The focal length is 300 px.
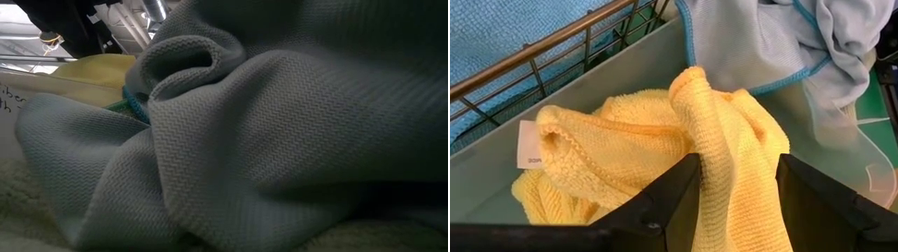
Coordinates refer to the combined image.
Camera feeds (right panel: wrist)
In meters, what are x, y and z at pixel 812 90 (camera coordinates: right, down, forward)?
(0.103, -0.026, 0.212)

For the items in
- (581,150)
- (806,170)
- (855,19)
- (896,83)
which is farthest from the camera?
(896,83)

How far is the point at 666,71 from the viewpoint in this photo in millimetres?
245

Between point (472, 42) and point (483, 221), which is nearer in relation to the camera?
point (472, 42)

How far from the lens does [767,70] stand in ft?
0.651

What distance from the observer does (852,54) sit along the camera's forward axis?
0.834 ft

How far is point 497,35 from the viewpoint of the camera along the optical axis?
0.141 m

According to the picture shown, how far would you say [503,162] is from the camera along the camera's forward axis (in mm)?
185

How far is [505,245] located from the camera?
39 mm

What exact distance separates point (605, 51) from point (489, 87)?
7.0cm

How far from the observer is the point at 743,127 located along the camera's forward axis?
0.492 ft

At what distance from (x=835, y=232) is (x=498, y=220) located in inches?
8.30

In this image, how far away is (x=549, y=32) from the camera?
0.155m

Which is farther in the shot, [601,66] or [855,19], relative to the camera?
[855,19]

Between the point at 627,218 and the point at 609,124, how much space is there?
0.301ft

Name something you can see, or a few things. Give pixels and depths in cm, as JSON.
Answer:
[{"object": "yellow towel", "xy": [635, 139], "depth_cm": 14.7}, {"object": "frosted bin", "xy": [460, 187], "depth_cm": 17.5}]

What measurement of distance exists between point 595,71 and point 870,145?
193mm

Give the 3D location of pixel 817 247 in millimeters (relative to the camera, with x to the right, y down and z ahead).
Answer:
(35, 30, 71)
